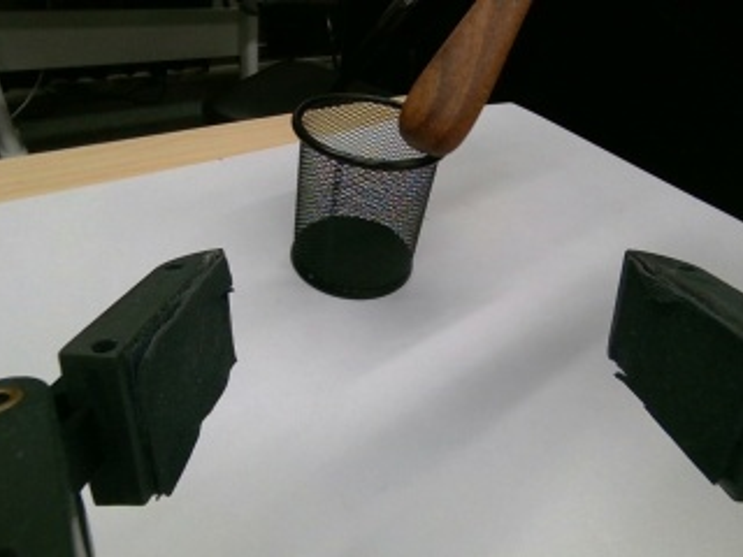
Input: The cup at (363, 172) — how wide is it in reality? A rough figure will do. Spell it out.
Output: Eight centimetres.
Input: i need the depth for the cup at (363, 172)
A rough figure will do. Spell it out.
Output: Twenty-six centimetres.
Input: How long is the cup at (363, 172), as best you can tell? A rough figure will do. Spell it out.
Output: Thirteen centimetres.
